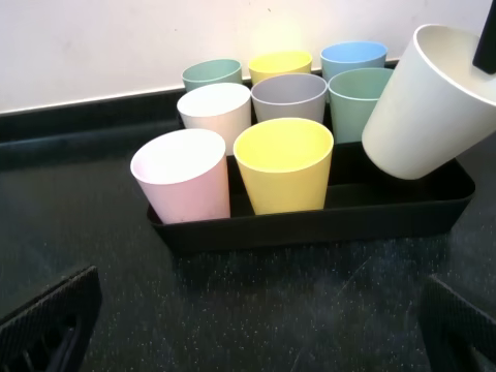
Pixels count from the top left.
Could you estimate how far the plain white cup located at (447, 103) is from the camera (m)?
0.199 metres.

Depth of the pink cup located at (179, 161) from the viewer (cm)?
31.1 centimetres.

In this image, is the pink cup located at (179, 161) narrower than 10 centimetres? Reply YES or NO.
YES.

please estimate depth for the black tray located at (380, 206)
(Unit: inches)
10.1 inches.

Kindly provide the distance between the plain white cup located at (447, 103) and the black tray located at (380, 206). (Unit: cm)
8.9 centimetres.

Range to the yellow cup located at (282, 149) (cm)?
31.7 centimetres.

